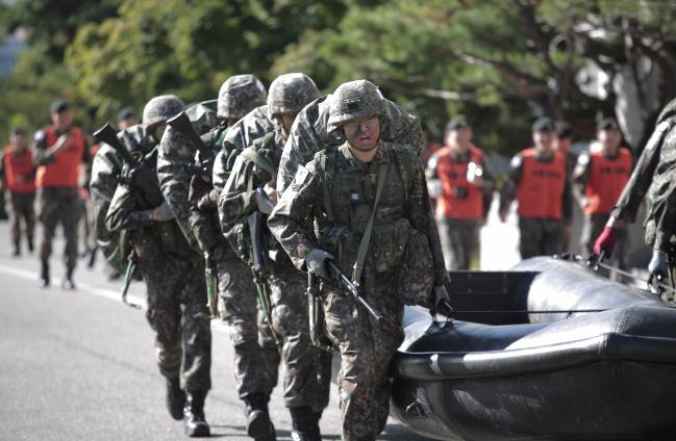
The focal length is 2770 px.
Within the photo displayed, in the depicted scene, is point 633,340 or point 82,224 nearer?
point 633,340

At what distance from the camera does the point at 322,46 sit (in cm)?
3900

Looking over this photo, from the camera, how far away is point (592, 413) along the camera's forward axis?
1178 centimetres

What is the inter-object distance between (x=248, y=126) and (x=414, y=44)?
57.7ft

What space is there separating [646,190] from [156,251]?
126 inches

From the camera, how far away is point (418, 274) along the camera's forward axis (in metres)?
13.5

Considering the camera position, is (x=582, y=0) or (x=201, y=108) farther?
(x=582, y=0)

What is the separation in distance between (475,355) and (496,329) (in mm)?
732

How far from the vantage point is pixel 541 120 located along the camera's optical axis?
2754cm

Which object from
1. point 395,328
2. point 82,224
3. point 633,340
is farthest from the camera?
point 82,224

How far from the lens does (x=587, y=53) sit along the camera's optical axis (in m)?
34.4

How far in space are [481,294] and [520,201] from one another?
10.6 metres

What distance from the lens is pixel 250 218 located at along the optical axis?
15.4 metres

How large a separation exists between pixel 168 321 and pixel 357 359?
4.87m

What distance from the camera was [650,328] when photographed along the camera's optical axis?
11683 millimetres

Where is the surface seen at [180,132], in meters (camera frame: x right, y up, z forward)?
(-0.97, 0.54, 17.03)

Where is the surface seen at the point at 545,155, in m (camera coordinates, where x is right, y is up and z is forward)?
(2.12, 0.66, 28.33)

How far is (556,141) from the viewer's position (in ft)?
95.0

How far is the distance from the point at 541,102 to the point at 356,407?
73.4 feet

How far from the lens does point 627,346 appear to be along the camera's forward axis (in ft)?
37.4

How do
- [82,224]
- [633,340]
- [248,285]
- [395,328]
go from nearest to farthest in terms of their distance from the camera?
1. [633,340]
2. [395,328]
3. [248,285]
4. [82,224]

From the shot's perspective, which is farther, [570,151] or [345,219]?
[570,151]

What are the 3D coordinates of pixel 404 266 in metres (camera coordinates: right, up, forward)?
(0.33, -0.23, 13.61)
